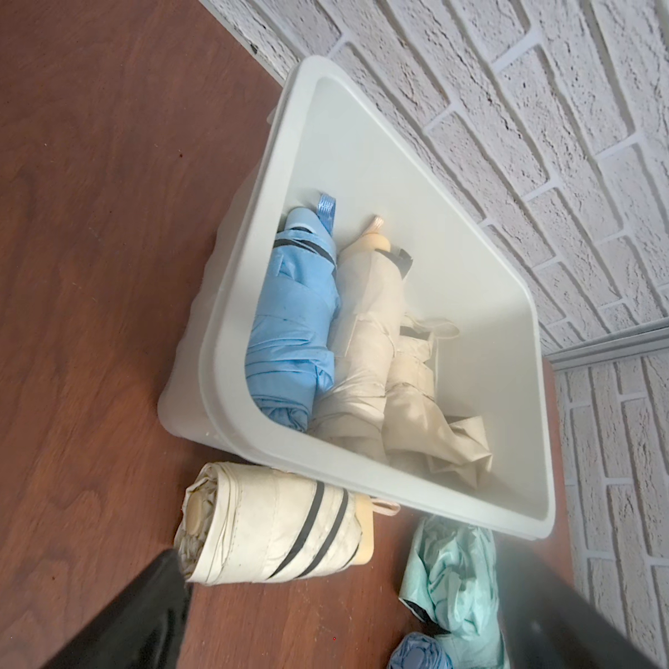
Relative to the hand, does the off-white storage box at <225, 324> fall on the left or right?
Left
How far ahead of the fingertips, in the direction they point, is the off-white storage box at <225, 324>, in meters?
0.059 meters
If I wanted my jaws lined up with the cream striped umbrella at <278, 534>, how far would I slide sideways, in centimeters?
Left 4.3 centimeters
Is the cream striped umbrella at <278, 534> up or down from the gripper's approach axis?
Down
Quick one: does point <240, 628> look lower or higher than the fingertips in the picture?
Lower
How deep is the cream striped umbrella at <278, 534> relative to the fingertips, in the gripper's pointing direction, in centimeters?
9.7 centimeters
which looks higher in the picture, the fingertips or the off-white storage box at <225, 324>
The off-white storage box at <225, 324>
